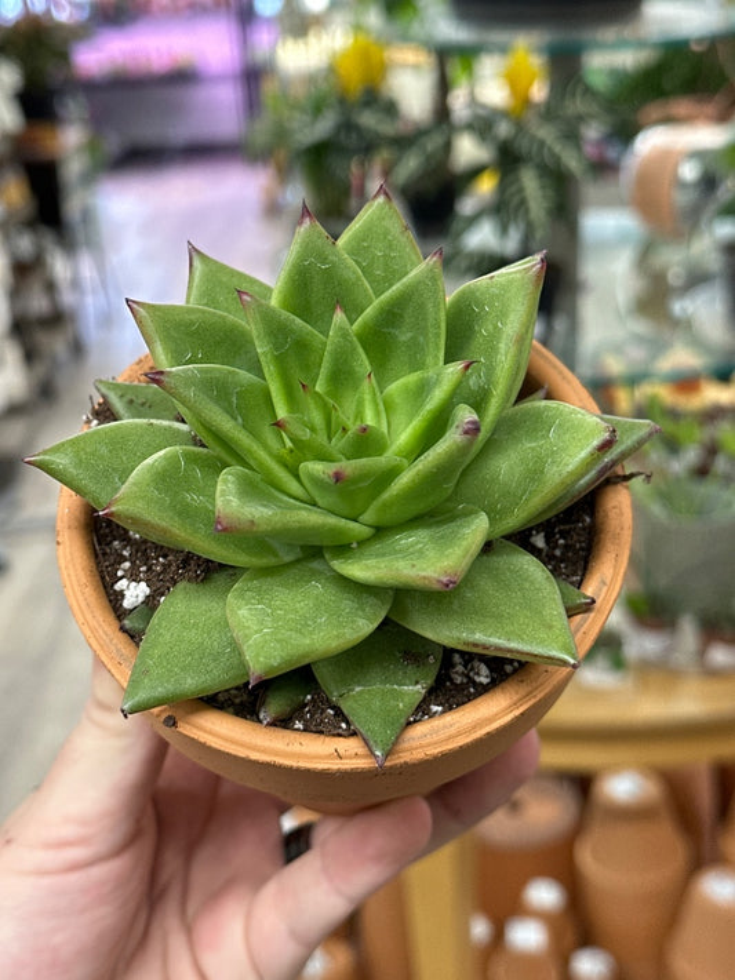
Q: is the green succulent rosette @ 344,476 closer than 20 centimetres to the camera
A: No
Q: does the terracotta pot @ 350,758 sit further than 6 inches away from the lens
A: Yes
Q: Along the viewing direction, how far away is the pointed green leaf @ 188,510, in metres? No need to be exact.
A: 0.26 metres from the camera.
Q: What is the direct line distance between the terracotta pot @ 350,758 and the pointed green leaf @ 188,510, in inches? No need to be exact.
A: They're about 2 inches apart.
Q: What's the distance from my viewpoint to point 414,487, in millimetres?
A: It's 260 millimetres away.
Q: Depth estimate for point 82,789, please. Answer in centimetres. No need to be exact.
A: That's 32 centimetres.
